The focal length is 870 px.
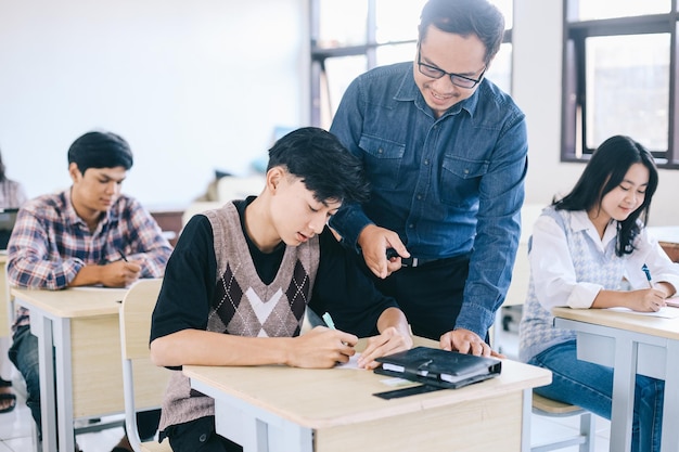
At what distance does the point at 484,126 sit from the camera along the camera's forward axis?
2.00 meters

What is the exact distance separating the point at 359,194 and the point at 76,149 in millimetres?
1592

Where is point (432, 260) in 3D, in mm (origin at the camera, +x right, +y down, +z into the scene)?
(224, 84, 2109)

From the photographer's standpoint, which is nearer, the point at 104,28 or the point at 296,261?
the point at 296,261

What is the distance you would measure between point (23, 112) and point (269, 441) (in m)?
5.07

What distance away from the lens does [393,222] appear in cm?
212

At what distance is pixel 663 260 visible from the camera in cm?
276

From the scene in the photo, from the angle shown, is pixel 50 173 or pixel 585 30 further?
pixel 50 173

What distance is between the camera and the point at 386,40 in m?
6.45

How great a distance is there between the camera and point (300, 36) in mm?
7340

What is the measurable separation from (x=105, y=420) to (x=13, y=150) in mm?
3062

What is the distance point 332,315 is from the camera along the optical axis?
1991 millimetres

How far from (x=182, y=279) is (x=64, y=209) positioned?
1.45m

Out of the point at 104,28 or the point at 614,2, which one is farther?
the point at 104,28

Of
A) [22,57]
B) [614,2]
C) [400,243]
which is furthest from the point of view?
[22,57]

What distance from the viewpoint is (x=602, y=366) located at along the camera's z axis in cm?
244

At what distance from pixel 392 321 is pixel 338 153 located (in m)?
0.40

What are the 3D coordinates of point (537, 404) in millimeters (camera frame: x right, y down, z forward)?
(557, 504, 2457)

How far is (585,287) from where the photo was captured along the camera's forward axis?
2.39 meters

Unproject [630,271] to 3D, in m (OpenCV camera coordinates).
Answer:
(0.93, 0.15, 2.79)

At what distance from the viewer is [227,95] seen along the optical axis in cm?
695

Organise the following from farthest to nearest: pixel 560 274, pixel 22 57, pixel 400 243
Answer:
pixel 22 57 → pixel 560 274 → pixel 400 243

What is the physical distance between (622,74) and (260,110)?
316 centimetres
